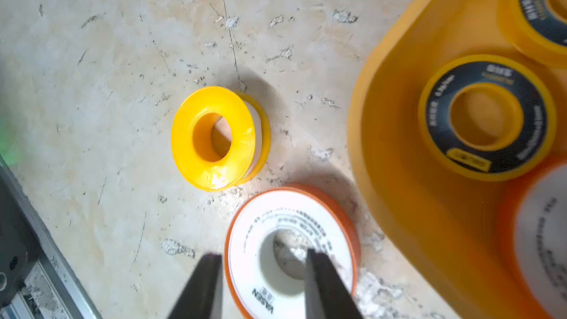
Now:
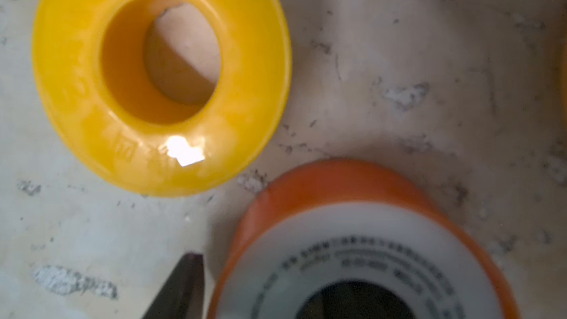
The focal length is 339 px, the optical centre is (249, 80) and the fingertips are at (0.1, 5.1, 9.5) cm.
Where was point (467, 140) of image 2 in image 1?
[354, 177]
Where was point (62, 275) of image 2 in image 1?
[172, 244]
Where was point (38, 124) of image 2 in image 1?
[168, 168]
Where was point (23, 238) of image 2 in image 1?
[158, 224]
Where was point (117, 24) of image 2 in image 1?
[198, 124]
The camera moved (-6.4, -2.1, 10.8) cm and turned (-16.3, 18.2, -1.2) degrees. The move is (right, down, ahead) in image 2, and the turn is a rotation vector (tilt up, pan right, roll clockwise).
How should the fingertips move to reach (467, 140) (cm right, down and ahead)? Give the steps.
Match in image 1: (354, 177)
Lens distortion: small
Corrected for the turn = (354, 177) rotated by (16.3, -18.2, 1.2) degrees = (240, 76)
Disparity in x = 240 - 467 = -227 px
Pixels from centre = 240 - 249 = -9 px
Depth = (focal length * move right - pixels from centre * move ahead) / disparity = (339 * (-6.4) - (-9) * 10.8) / (-227) = (-2169.6 - (-97.2)) / (-227) = -2072.4 / (-227) = 9.1 cm
Right of the camera = (x - centre x) * depth / focal length = (467 - 249) * 9.1 / 339 = 5.9 cm
Down from the camera = (y - centre y) * depth / focal length = (140 - 80) * 9.1 / 339 = 1.6 cm
From the fingertips = (right, down, depth) - fingertips = (5.9, 1.6, 9.1) - (0.1, 5.1, 9.5) = (5.8, -3.5, -0.4) cm
Between the fingers? no
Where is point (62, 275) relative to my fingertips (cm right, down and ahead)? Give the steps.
Match in image 1: (172, 244)
Lens distortion: small
Corrected for the turn = (172, 244) rotated by (16.3, -18.2, 1.2) degrees = (56, 147)
Disparity in y = 147 - 275 = -128 px
Pixels from centre = 147 - 80 = 67 px
Depth = (focal length * move down - pixels from centre * move ahead) / disparity = (339 * (-2.1) - 67 * 10.8) / (-128) = (-711.9 - 723.6) / (-128) = -1435.5 / (-128) = 11.2 cm
Right of the camera ≈ -6.2 cm
Down from the camera ≈ 6.0 cm
From the fingertips = (right, down, depth) - fingertips = (-6.2, 6.0, 11.2) - (0.1, 5.1, 9.5) = (-6.3, 0.9, 1.7) cm
Between the fingers? no
